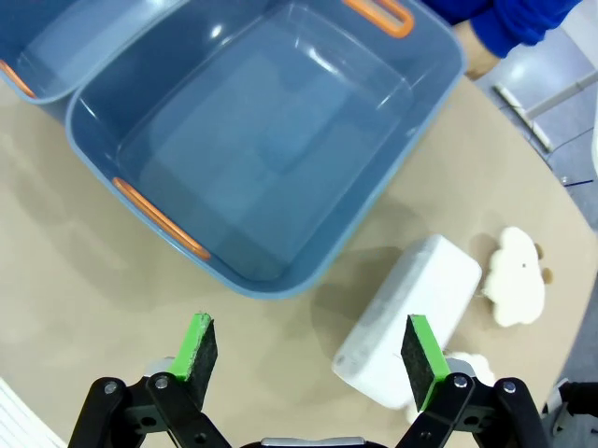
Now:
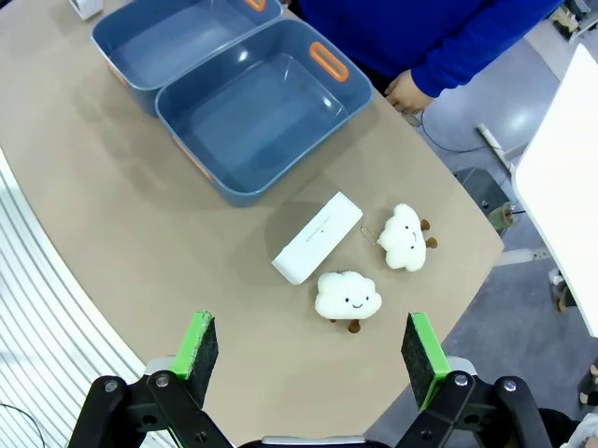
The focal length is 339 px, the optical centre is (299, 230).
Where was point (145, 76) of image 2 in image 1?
[70, 76]
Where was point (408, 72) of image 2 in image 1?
[466, 24]
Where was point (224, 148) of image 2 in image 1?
[217, 179]
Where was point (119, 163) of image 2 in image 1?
[48, 233]
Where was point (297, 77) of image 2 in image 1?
[319, 40]
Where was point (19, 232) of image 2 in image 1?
out of view
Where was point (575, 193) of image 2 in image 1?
out of view
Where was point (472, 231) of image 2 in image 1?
[575, 240]
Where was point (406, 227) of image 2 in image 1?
[524, 265]
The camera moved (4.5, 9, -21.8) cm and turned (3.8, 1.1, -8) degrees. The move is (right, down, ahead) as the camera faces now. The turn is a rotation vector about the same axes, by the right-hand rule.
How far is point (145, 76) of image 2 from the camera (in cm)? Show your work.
Same point in image 1: (70, 76)
Lens distortion: too large to triangulate
Estimated depth ≈ 48.3 cm
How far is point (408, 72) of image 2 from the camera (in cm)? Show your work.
Same point in image 1: (466, 24)
Lens distortion: too large to triangulate
Estimated depth ≈ 62.3 cm
